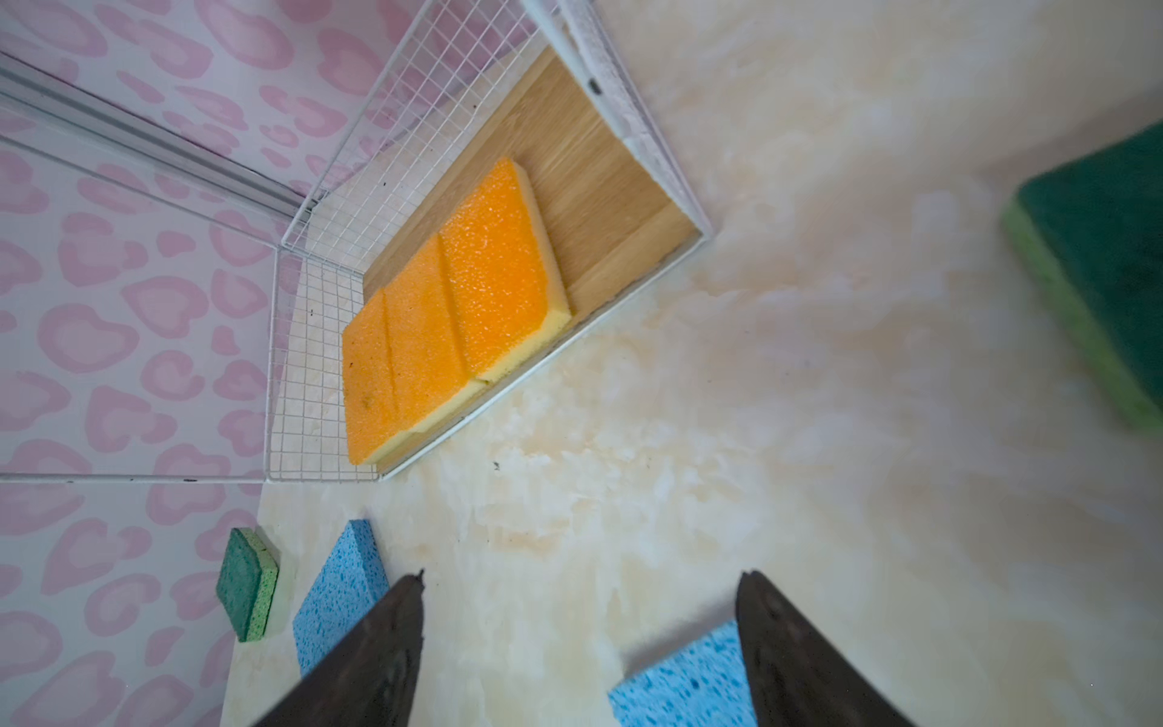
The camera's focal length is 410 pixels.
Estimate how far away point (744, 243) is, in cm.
18.6
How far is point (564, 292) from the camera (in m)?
0.220
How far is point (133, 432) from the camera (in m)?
0.481
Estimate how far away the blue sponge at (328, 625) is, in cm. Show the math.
Actual size: about 12.4 cm
Edges: (301, 673), (375, 543)
Size in pixels = sqrt((375 - 301)^2 + (673 - 543)^2) = 150 px
Depth = focal length * actual size / size in pixels = 410 * 12.4 / 150 = 33.9 cm
